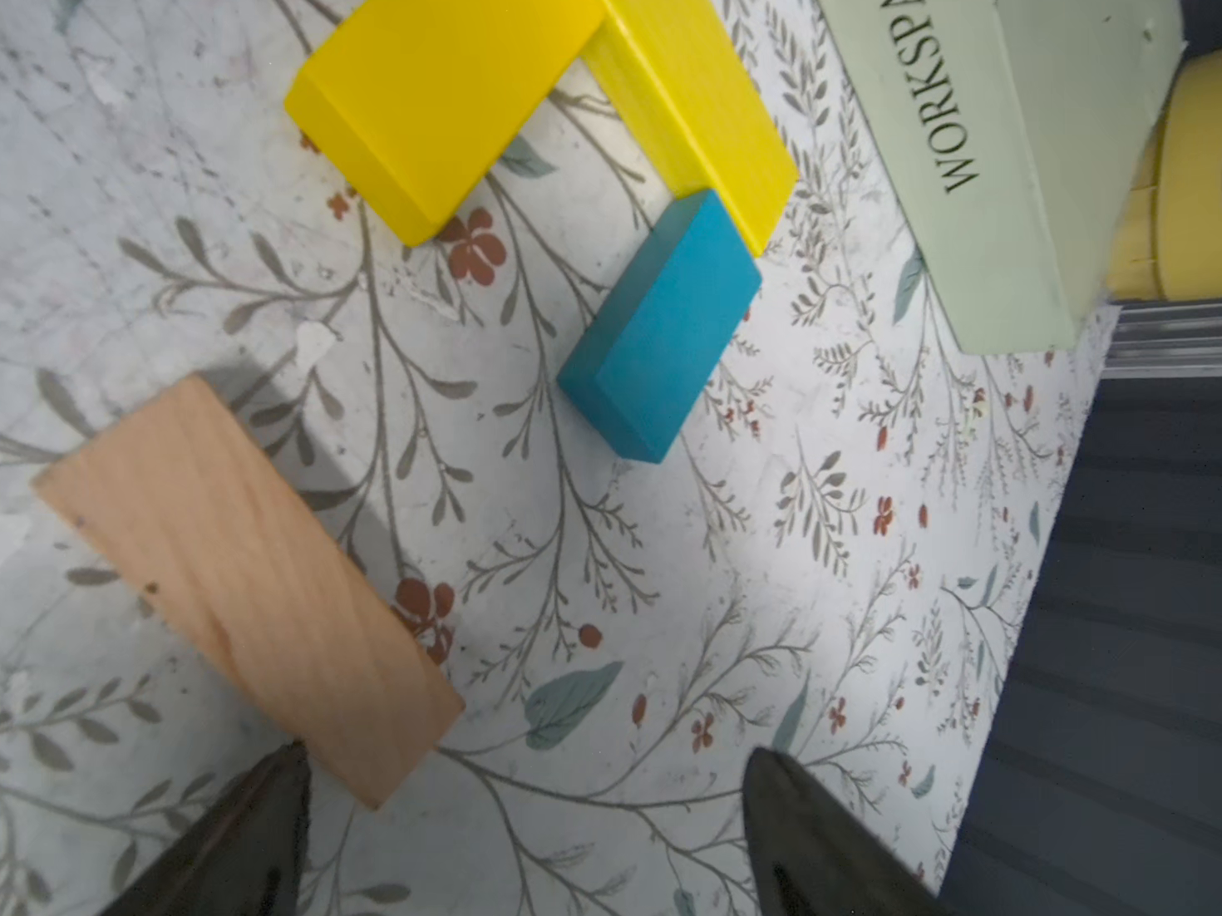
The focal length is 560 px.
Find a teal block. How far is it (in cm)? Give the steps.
Pixel: (659, 320)
Edge pixels: (601, 435), (728, 212)
Apparent span = √((728 − 601)² + (435 − 212)²) = 257 px
Real span ≈ 6.3 cm
Distance from the camera = focal length × real span / apparent span = 560 × 6.3 / 257 = 13.7 cm
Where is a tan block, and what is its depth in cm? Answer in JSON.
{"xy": [244, 579], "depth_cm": 9.2}
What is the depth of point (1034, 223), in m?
0.204
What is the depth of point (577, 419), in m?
0.140
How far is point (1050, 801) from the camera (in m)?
0.379
